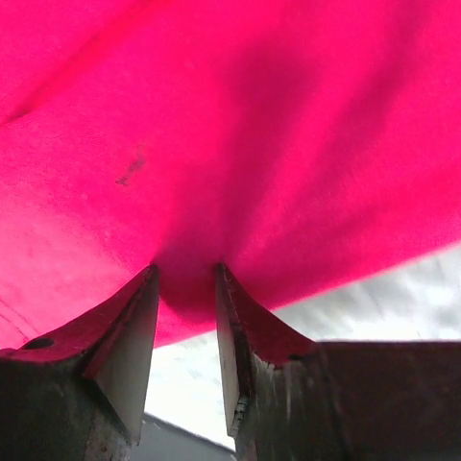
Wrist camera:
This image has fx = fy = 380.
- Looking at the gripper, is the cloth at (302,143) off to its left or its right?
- right
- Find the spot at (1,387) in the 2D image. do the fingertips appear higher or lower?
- higher
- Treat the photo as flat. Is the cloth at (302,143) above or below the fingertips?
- above
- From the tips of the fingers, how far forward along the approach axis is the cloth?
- roughly 0.009 m
